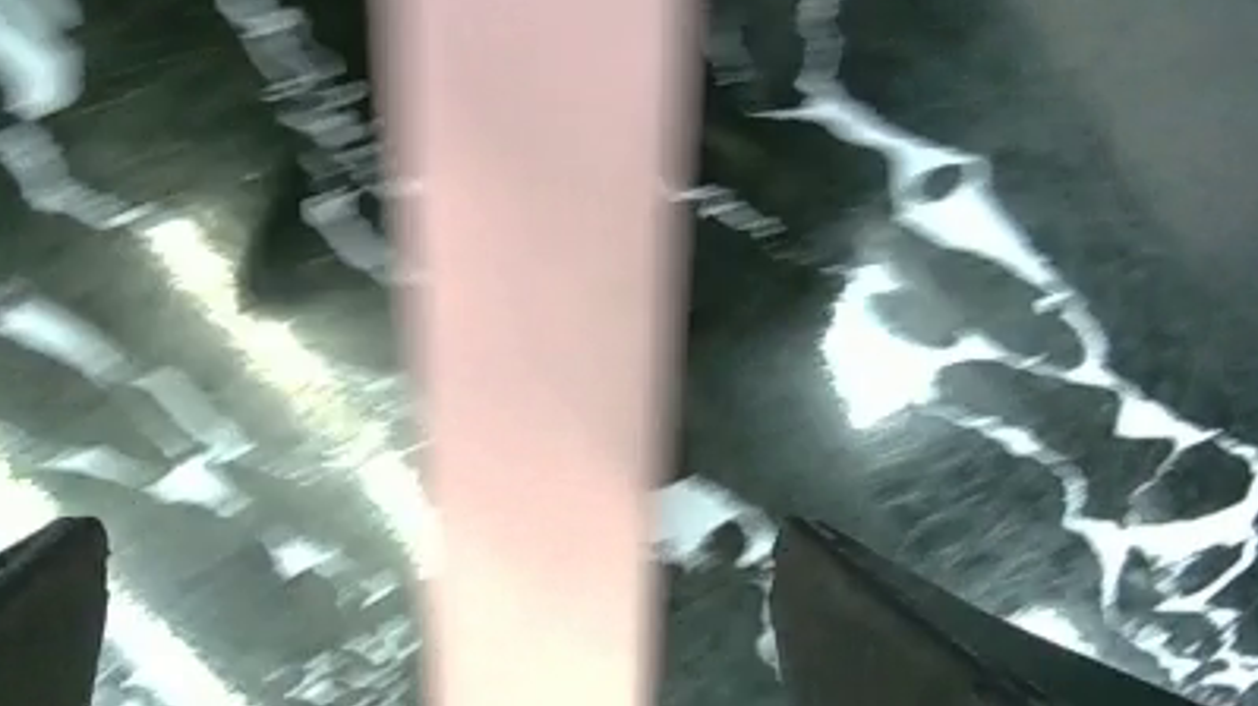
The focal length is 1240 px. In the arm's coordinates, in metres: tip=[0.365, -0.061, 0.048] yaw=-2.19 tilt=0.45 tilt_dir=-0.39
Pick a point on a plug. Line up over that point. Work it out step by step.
Plug: at (540, 408)
Spot straight below the gripper: (433, 552)
Error right in the picture ≈ 0.013 m
Error up in the picture ≈ 0.021 m
Picture right, in the arm's axes = (cos(yaw), sin(yaw)) = (cos(-2.19), sin(-2.19)) = (-0.580, -0.814)
Picture up, in the arm's axes = (-sin(yaw), cos(yaw)) = (0.814, -0.580)
Move = error right × picture right + error up × picture up = 0.013 × (-0.580, -0.814) + 0.021 × (0.814, -0.580) = (0.010, -0.023) m
New position = tip + move = (0.365, -0.061) + (0.010, -0.023) = (0.375, -0.084) m
Distance to move = √(0.010² + (-0.023)²) = 0.025 m
Lined up before moving (within 0.02 m)? 0.025 ≥ 0.02, so no
